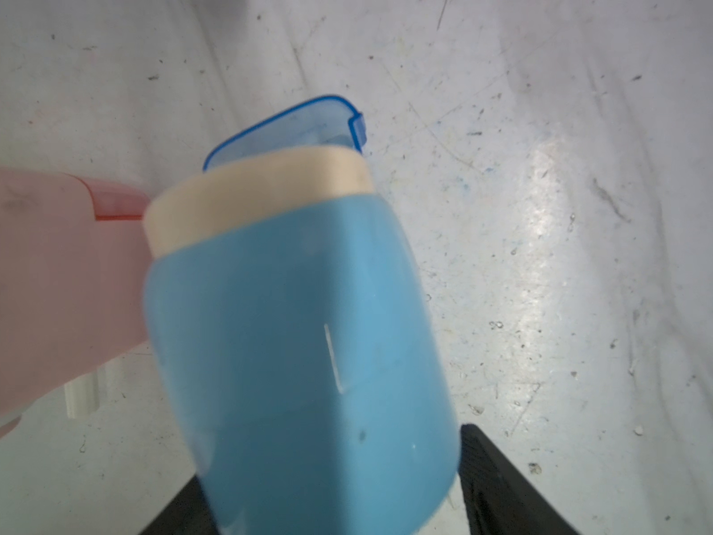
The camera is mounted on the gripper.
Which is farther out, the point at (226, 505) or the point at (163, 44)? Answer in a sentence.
Of the point at (226, 505) and the point at (163, 44), the one with the larger depth is the point at (163, 44).
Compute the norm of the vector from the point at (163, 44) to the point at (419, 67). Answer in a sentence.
From the point at (163, 44) to the point at (419, 67) it is 10 centimetres.
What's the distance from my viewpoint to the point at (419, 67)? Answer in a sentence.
The point at (419, 67) appears at a camera distance of 11 centimetres.
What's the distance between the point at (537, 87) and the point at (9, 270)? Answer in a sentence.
The point at (537, 87) and the point at (9, 270) sit about 17 centimetres from each other.
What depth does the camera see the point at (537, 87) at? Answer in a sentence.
In this image, the depth of the point at (537, 87) is roughly 11 centimetres.
